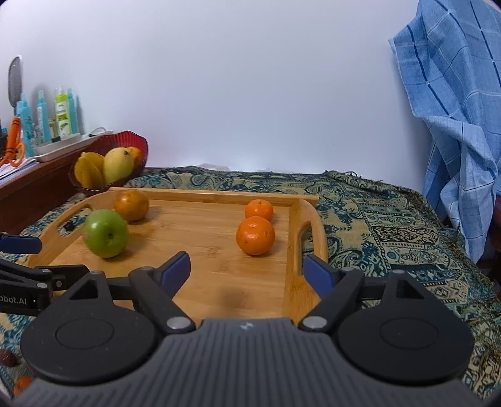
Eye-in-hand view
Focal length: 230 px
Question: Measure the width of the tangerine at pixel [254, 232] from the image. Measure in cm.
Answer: Approximately 4.1 centimetres

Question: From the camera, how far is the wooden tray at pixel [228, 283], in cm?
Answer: Approximately 21.5 centimetres

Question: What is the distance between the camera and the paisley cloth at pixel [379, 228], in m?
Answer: Approximately 0.305 metres

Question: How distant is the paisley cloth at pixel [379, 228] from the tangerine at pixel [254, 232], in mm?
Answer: Approximately 200 millimetres

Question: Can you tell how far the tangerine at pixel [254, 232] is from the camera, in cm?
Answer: Approximately 23.9 centimetres

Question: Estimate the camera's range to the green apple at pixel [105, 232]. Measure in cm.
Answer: Approximately 22.4 centimetres

